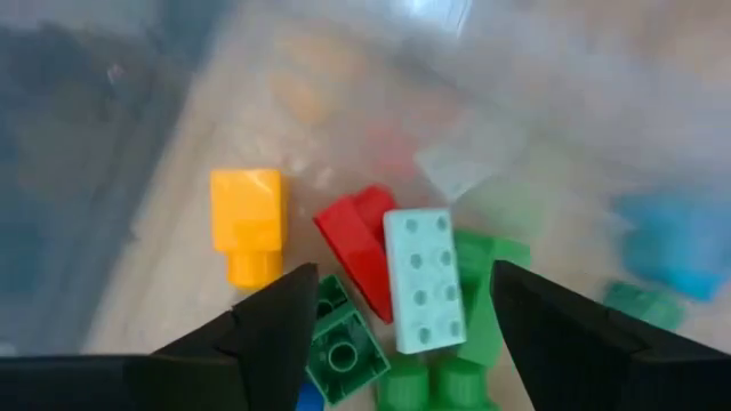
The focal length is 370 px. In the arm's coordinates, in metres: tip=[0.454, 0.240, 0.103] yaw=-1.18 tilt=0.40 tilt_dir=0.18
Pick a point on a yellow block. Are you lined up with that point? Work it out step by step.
Yellow block: pixel (246, 223)
Where the gripper would land: (378, 255)
Gap right in the image ≈ -0.062 m
Gap up in the image ≈ 0.016 m
Image right, in the arm's axes = (cos(yaw), sin(yaw)) = (cos(-1.18), sin(-1.18)) = (0.381, -0.925)
Image up, in the arm's axes = (-sin(yaw), cos(yaw)) = (0.925, 0.381)
Move = gap right · image right + gap up · image up = -0.062 · (0.381, -0.925) + 0.016 · (0.925, 0.381) = (-0.009, 0.063) m
New position = tip + move = (0.454, 0.240) + (-0.009, 0.063) = (0.445, 0.303) m
Length of the move = √((-0.009)² + 0.063²) = 0.064 m
Lined up (within 0.02 m)? 0.064 ≥ 0.02, so no
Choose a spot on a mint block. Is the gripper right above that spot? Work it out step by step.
Mint block: pixel (423, 280)
Where the gripper would land: (378, 255)
Gap right in the image ≈ 0.019 m
Gap up in the image ≈ -0.011 m
Image right, in the arm's axes = (cos(yaw), sin(yaw)) = (cos(-1.18), sin(-1.18)) = (0.381, -0.925)
Image up, in the arm's axes = (-sin(yaw), cos(yaw)) = (0.925, 0.381)
Move = gap right · image right + gap up · image up = 0.019 · (0.381, -0.925) + (-0.011) · (0.925, 0.381) = (-0.003, -0.022) m
New position = tip + move = (0.454, 0.240) + (-0.003, -0.022) = (0.451, 0.218) m
Length of the move = √((-0.003)² + (-0.022)²) = 0.022 m
Lined up (within 0.02 m)? 0.022 ≥ 0.02, so no
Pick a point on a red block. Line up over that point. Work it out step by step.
Red block: pixel (355, 233)
Where the gripper would land: (378, 255)
Gap right in the image ≈ -0.011 m
Gap up in the image ≈ 0.010 m
Image right, in the arm's axes = (cos(yaw), sin(yaw)) = (cos(-1.18), sin(-1.18)) = (0.381, -0.925)
Image up, in the arm's axes = (-sin(yaw), cos(yaw)) = (0.925, 0.381)
Move = gap right · image right + gap up · image up = -0.011 · (0.381, -0.925) + 0.010 · (0.925, 0.381) = (0.005, 0.014) m
New position = tip + move = (0.454, 0.240) + (0.005, 0.014) = (0.459, 0.254) m
Length of the move = √(0.005² + 0.014²) = 0.015 m
Lined up before the move (within 0.02 m)? 0.015 < 0.02, so yes
